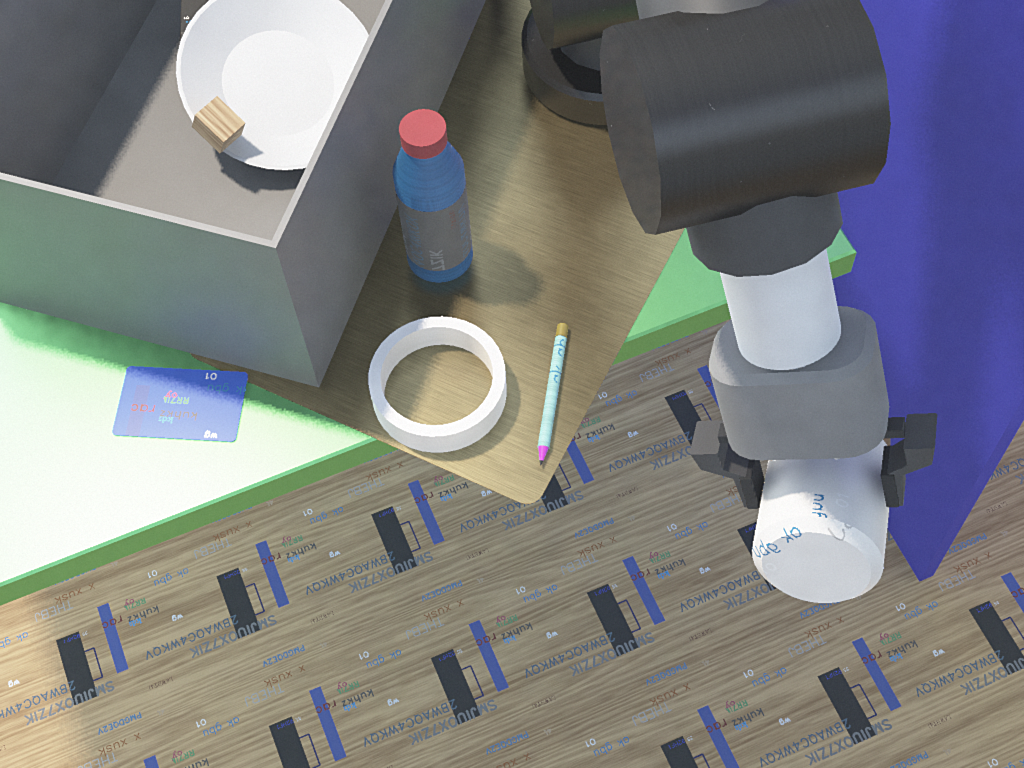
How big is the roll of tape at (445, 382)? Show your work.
True span ≈ 9.0 cm
Endpoints: (372, 397), (504, 371)
Span in pixels = √((504 - 372)² + (397 - 371)²) = 135 px
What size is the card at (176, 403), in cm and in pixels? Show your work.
True span ≈ 8.6 cm
Endpoints: (119, 400), (241, 407)
Span in pixels = √((241 - 119)² + (407 - 400)²) = 122 px
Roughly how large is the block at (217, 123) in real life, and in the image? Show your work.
True span ≈ 3.2 cm
Endpoints: (202, 108), (234, 140)
Span in pixels = √((234 - 202)² + (140 - 108)²) = 45 px
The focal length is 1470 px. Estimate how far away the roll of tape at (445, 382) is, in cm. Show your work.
Depth = focal length × true span / span in pixels = 1470 × 9.0 / 135 = 98.0 cm
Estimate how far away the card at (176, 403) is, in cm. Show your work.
Depth = focal length × true span / span in pixels = 1470 × 8.6 / 122 = 103.6 cm
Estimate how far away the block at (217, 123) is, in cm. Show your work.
Depth = focal length × true span / span in pixels = 1470 × 3.2 / 45 = 104.5 cm
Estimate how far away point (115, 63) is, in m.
1.149
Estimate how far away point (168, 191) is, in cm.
109.5
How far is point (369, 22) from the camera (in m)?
1.169
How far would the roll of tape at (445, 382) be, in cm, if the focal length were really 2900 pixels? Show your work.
Depth = focal length × true span / span in pixels = 2900 × 9.0 / 135 = 193.3 cm
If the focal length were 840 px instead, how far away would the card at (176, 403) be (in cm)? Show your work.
Depth = focal length × true span / span in pixels = 840 × 8.6 / 122 = 59.2 cm
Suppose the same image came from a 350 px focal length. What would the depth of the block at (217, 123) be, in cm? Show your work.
Depth = focal length × true span / span in pixels = 350 × 3.2 / 45 = 24.9 cm
